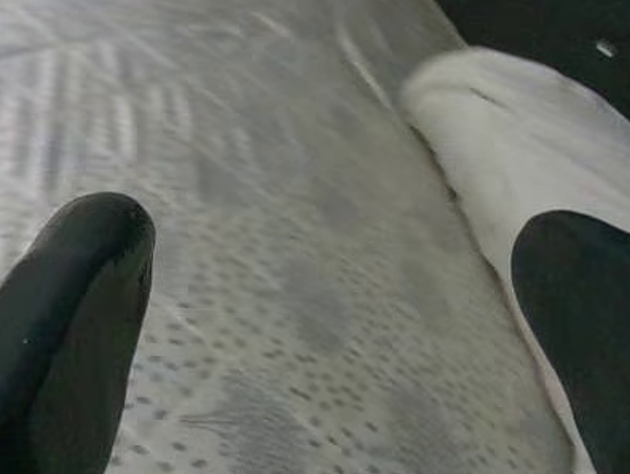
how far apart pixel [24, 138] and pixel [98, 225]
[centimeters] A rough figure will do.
~57 cm
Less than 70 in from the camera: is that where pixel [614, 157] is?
Yes
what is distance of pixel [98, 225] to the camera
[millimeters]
~88 mm
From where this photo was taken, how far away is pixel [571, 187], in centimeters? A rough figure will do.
~71 cm
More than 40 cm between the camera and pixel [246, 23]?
Yes
